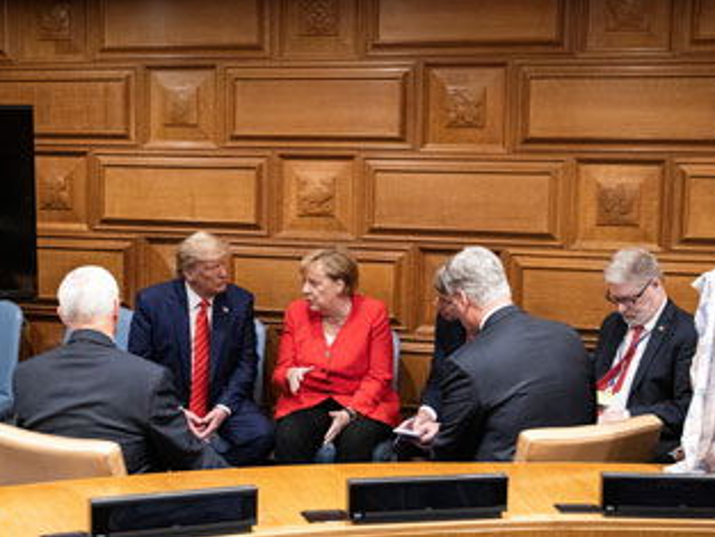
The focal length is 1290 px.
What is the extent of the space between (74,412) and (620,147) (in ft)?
9.54

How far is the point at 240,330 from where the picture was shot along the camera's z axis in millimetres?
5337

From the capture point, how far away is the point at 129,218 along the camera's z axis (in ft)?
19.9

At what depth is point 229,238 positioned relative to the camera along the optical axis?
593cm

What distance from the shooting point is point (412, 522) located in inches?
92.3

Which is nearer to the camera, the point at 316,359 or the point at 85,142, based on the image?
the point at 316,359

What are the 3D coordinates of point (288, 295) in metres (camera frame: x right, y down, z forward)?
(-0.31, 0.12, 5.83)

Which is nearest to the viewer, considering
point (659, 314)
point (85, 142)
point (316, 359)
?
point (659, 314)

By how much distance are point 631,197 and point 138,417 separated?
277 centimetres

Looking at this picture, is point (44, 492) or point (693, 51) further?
point (693, 51)

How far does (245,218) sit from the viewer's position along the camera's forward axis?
590 centimetres

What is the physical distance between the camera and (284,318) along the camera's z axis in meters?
5.67

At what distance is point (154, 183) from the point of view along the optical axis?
6.03 m

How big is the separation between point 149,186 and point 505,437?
311cm

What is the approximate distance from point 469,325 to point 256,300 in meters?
2.18

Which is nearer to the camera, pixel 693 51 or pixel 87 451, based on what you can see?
pixel 87 451

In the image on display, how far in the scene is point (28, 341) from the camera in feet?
20.5

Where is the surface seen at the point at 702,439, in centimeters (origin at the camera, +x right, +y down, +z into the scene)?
(70, 35, 264)

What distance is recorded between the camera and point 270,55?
19.1 ft

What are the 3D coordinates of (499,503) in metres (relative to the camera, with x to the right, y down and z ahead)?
(0.26, 0.44, 2.40)

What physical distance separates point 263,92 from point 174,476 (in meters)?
3.41

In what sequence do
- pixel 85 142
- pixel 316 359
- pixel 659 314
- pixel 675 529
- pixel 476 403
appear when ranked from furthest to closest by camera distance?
pixel 85 142 > pixel 316 359 > pixel 659 314 > pixel 476 403 > pixel 675 529

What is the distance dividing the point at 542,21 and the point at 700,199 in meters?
0.97
